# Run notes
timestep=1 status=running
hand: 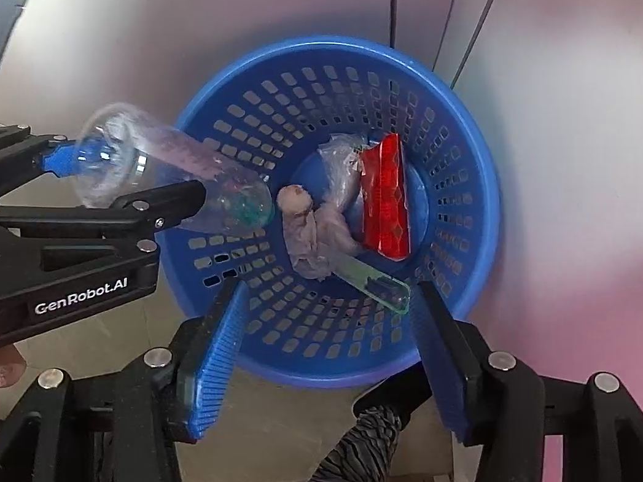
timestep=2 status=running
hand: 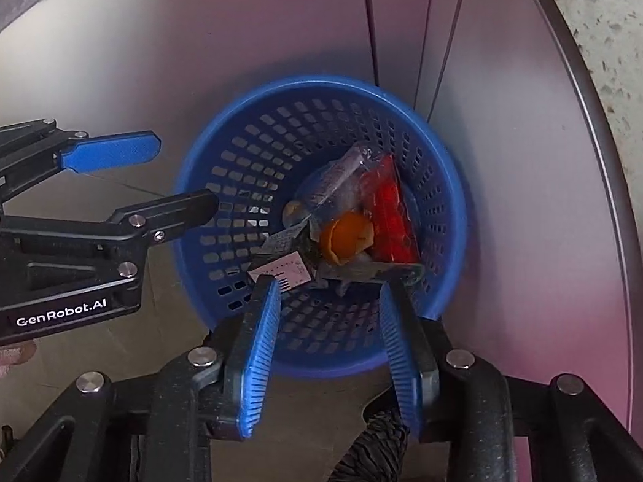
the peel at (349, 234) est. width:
51 mm
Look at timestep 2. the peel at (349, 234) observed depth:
459 mm
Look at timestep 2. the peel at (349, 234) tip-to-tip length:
73 mm
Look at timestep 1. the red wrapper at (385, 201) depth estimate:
419 mm
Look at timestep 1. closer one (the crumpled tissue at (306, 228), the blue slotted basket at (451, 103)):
the blue slotted basket
